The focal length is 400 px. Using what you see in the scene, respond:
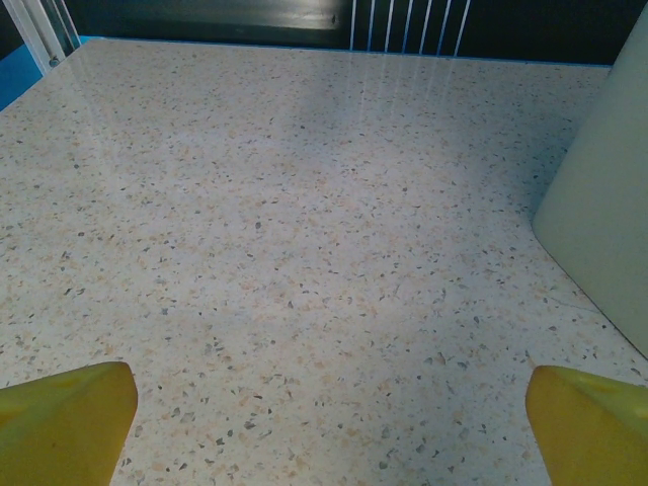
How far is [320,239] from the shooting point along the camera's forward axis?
22.2cm

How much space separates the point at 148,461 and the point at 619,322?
213 millimetres

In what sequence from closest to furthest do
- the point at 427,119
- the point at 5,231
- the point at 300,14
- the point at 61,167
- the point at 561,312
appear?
1. the point at 561,312
2. the point at 5,231
3. the point at 61,167
4. the point at 427,119
5. the point at 300,14

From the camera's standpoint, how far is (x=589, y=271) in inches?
7.60

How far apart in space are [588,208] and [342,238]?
12.2 cm

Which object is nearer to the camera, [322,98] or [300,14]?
[322,98]

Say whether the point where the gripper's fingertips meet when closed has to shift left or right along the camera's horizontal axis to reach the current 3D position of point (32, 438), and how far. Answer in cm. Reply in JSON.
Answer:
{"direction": "left", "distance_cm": 4.9}

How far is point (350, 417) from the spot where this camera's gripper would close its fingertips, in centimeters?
7.4

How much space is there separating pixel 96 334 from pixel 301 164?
157 millimetres

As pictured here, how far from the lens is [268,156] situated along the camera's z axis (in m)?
0.274

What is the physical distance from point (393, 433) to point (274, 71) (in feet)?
1.050

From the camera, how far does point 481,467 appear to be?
5.74 inches

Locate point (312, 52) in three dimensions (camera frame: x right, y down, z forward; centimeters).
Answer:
(-1.2, -19.0, 39.2)

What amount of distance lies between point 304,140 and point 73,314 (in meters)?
0.182

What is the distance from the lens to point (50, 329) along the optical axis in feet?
0.593

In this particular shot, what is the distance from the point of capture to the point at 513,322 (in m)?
0.188

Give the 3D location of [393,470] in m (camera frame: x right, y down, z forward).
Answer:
(0.026, 0.084, 0.145)

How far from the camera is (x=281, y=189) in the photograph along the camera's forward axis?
0.819ft

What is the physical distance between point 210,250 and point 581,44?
42.8 centimetres

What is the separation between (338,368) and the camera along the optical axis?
17.1 centimetres

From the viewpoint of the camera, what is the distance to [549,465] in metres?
0.087

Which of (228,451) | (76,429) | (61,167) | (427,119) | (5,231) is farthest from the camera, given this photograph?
(427,119)

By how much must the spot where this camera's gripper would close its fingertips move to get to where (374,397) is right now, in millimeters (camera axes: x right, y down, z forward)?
(20, 30, 70)

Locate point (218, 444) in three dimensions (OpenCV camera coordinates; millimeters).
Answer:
(-40, 77, 149)

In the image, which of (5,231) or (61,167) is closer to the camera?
(5,231)

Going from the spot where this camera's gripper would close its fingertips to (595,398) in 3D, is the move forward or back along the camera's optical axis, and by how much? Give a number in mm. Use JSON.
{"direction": "back", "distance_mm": 20}

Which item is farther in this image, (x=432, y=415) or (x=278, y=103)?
(x=278, y=103)
